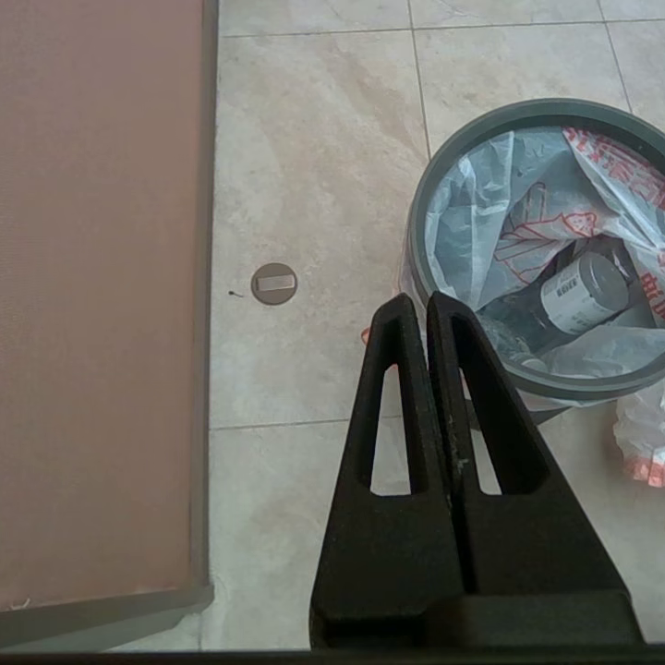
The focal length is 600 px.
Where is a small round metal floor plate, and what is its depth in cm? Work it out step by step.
Location: (274, 284)
Opposite edges: (250, 284), (297, 284)
Size in pixels = 297 - 250 = 47 px
True size ~ 5.9 cm
Depth = focal length * true size / size in pixels = 600 * 5.9 / 47 = 75.3 cm
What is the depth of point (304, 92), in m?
0.891
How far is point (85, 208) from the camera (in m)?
0.473
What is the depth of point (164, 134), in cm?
63.9
